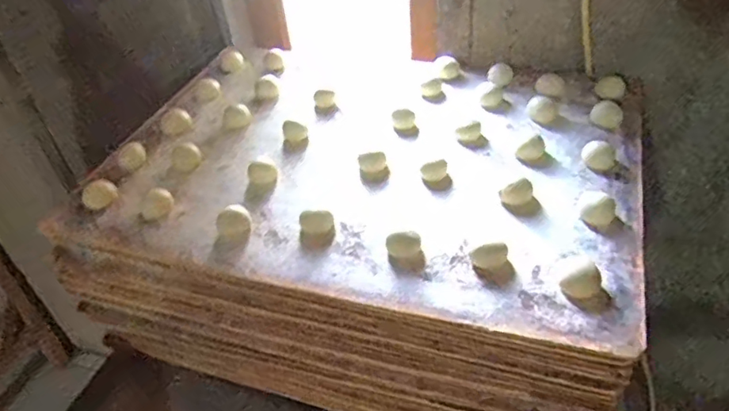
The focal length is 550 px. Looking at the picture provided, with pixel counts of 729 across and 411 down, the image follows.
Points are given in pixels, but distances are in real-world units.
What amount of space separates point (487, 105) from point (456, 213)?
0.679 feet

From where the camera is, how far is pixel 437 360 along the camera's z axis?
0.499m

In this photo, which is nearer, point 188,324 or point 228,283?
point 228,283

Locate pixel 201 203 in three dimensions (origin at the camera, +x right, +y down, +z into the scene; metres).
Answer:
(-0.176, -0.002, 0.599)

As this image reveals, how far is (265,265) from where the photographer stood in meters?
0.523

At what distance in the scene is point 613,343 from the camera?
16.58 inches

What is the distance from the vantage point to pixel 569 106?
66.4cm

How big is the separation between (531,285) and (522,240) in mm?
55

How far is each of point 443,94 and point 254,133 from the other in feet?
0.813

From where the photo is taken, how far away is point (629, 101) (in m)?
0.659

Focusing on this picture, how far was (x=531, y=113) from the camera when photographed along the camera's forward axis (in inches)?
25.57

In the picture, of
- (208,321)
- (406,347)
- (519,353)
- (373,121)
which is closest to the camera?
(519,353)

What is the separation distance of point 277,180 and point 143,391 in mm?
318

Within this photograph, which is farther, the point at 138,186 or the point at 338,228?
the point at 138,186

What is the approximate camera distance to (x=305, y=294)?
506mm

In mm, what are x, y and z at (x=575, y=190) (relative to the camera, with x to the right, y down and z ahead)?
(211, -15, 553)

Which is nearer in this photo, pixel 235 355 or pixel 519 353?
pixel 519 353

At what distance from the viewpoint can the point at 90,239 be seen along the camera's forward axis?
591 millimetres

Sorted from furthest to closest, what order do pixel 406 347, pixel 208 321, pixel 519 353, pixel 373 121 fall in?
1. pixel 373 121
2. pixel 208 321
3. pixel 406 347
4. pixel 519 353

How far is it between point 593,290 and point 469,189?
0.166 m

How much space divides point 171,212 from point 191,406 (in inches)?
9.58

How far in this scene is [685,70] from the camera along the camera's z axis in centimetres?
68.0

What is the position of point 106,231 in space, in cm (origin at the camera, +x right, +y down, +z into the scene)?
(-27.3, 2.7, 58.6)
